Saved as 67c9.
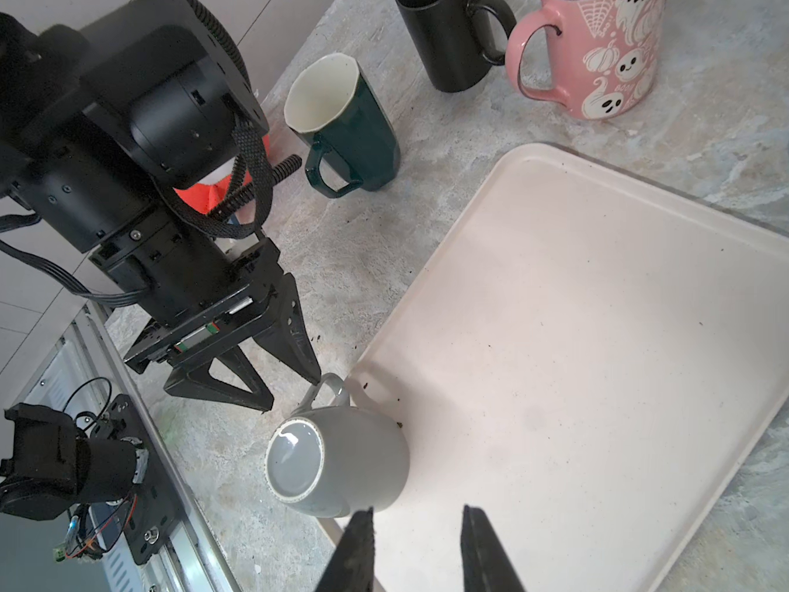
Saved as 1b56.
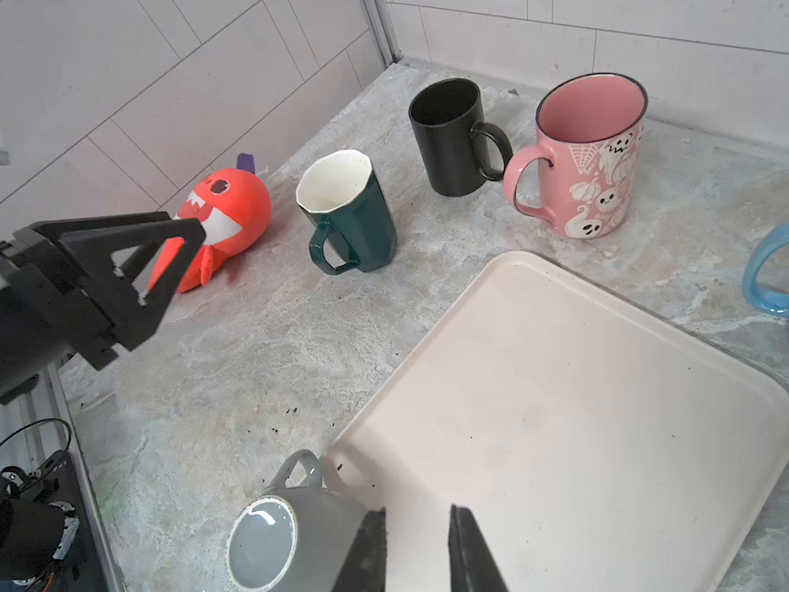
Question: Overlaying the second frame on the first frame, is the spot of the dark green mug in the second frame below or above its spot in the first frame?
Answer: below

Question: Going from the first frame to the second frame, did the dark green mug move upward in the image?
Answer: no

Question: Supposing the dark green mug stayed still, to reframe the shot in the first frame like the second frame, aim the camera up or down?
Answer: up

